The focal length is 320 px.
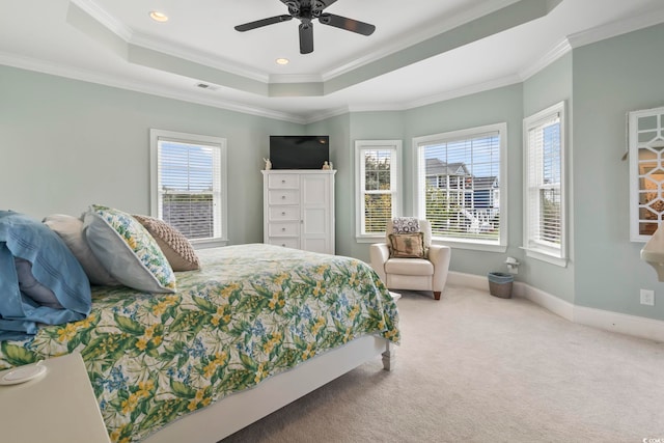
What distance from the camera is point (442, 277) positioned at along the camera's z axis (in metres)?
3.78

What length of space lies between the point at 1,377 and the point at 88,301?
380 mm

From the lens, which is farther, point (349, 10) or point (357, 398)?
point (349, 10)

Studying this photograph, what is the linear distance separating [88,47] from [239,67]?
61.6 inches

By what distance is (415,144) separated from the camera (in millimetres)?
4828

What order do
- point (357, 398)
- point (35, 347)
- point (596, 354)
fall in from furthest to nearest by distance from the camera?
point (596, 354) → point (357, 398) → point (35, 347)

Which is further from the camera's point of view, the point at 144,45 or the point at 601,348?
the point at 144,45

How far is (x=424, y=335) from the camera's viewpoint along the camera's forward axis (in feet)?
9.20

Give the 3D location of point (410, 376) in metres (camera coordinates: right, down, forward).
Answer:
(0.53, 1.04, 2.14)

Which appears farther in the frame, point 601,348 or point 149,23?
point 149,23

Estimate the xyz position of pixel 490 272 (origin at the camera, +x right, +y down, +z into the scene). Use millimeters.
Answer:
(2058, 661, 4133)

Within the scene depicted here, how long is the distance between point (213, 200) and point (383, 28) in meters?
3.12

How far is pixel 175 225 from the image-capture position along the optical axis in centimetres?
428

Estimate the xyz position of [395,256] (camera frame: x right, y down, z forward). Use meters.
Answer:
(0.83, 0.46, 4.12)

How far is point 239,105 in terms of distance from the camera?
4.71m

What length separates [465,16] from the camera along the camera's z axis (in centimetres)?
298

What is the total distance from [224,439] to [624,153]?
12.2 feet

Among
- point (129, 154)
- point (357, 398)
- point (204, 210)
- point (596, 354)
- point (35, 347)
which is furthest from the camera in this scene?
point (204, 210)

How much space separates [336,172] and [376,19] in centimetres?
245

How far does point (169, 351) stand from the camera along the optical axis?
129 centimetres

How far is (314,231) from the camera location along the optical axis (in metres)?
4.84

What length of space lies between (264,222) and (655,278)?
4358 millimetres

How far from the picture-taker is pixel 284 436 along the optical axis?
5.28 feet
